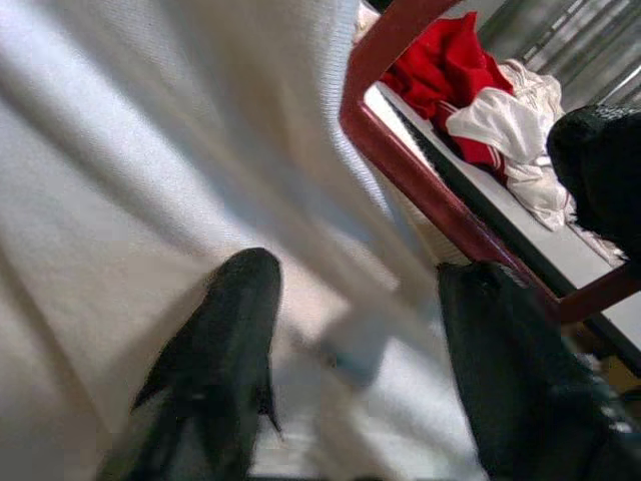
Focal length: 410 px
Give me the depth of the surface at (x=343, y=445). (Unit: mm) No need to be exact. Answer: 113
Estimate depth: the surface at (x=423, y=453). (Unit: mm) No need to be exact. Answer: 121
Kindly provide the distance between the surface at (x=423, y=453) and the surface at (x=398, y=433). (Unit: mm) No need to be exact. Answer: 11
